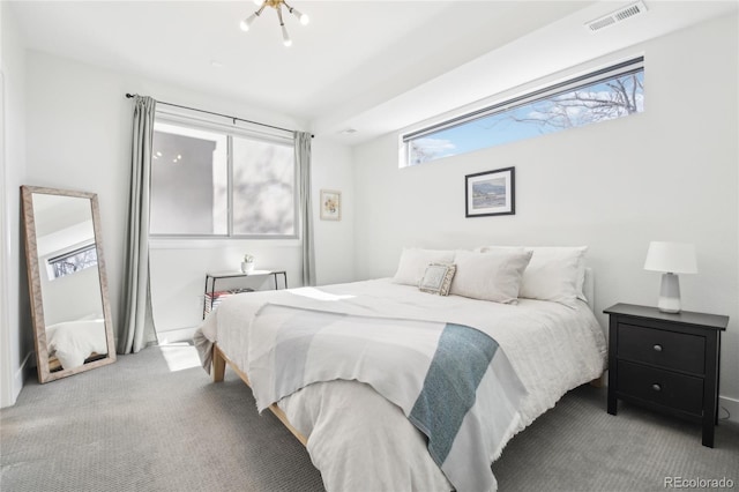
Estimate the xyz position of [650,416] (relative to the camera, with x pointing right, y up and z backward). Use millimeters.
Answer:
(1665, -1009, -2086)

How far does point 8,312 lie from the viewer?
2250mm

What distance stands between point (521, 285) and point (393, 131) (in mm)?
2602

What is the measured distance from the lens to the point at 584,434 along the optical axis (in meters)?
1.90

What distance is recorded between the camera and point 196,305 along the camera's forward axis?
3.79 metres

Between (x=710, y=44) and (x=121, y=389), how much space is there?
14.6 feet

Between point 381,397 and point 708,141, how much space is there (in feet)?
8.28

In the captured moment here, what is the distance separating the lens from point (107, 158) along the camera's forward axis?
3.31 m

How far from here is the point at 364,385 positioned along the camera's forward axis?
122 cm

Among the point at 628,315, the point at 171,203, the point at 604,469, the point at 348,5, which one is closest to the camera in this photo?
the point at 604,469

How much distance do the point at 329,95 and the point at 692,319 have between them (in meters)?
3.57

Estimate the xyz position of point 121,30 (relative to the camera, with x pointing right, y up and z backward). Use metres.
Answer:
(-1.89, 1.65, -2.69)

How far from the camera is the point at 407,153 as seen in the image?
436cm

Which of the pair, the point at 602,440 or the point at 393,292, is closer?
the point at 602,440

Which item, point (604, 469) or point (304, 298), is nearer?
point (604, 469)

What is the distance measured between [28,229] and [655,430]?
14.4 feet

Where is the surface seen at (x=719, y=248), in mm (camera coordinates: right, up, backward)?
(2087, -17, -2098)

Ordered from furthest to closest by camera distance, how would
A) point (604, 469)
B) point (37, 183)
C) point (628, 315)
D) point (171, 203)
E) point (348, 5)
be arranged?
point (171, 203) > point (37, 183) > point (348, 5) > point (628, 315) > point (604, 469)

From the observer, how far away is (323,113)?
14.4ft

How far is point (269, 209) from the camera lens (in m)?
4.49

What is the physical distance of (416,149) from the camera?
13.9 ft

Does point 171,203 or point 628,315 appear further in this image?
point 171,203

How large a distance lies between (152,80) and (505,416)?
4.14 m
